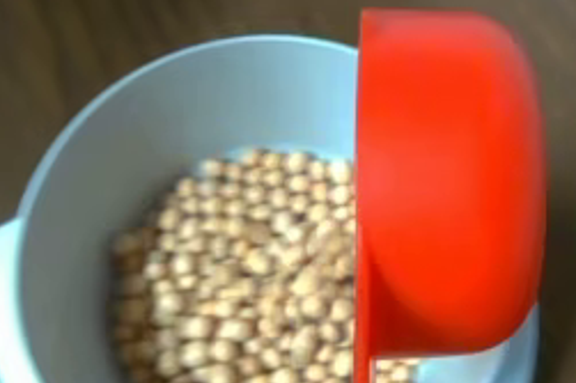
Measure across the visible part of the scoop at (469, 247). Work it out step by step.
Real size ≈ 2.9 cm
Endpoints: (357, 246), (541, 248)
Apparent size = √((541 - 357)² + (248 - 246)²) = 184 px
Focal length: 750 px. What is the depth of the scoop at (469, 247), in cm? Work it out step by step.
Depth = focal length × real size / apparent size = 750 × 2.9 / 184 = 11.8 cm
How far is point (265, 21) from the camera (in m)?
0.297
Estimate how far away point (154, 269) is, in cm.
20.8
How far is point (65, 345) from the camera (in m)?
0.180
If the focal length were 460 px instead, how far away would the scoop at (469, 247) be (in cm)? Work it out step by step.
Depth = focal length × real size / apparent size = 460 × 2.9 / 184 = 7.2 cm
